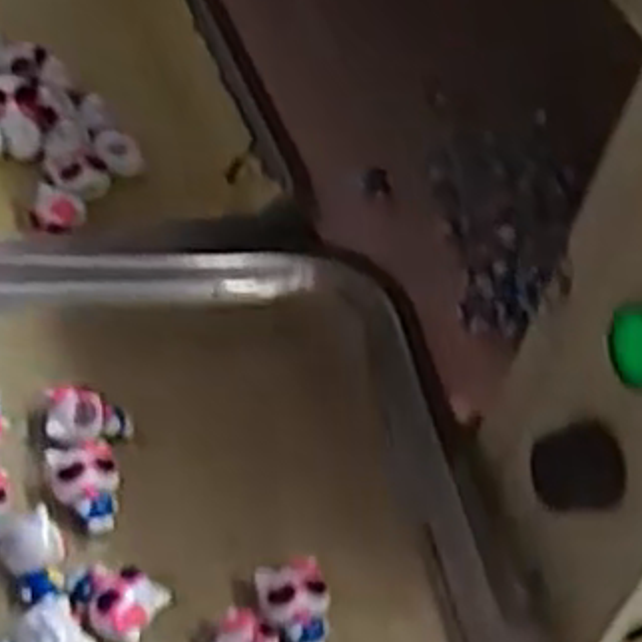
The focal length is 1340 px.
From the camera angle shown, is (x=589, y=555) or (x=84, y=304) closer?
(x=589, y=555)

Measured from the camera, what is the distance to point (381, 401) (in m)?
0.566

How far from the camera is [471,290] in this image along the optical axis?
616 mm

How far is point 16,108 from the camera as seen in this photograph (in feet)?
2.111

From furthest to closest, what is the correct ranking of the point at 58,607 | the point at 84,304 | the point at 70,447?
1. the point at 84,304
2. the point at 70,447
3. the point at 58,607

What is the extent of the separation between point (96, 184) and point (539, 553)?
26.8cm

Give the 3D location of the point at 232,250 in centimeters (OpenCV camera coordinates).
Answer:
(-4.0, -3.2, 59.7)

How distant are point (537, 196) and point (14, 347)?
274mm

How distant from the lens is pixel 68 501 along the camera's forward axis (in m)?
0.492

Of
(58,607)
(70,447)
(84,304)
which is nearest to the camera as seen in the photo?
(58,607)

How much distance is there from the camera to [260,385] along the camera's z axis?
0.562 meters

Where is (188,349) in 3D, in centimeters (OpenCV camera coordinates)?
(-5.7, 1.2, 57.0)

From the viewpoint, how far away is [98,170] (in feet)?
2.031

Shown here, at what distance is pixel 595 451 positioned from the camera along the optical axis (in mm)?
468

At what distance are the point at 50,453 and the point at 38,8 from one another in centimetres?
32.1

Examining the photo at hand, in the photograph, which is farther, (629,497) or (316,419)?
(316,419)

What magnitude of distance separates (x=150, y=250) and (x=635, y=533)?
248 millimetres

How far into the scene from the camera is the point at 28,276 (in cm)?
57.0

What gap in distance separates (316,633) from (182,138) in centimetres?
29.7

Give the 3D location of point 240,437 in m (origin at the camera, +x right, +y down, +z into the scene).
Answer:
(-0.033, 0.048, 0.542)

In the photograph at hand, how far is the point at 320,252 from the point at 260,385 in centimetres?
7.8

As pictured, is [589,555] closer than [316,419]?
Yes

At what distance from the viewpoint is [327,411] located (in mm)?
556
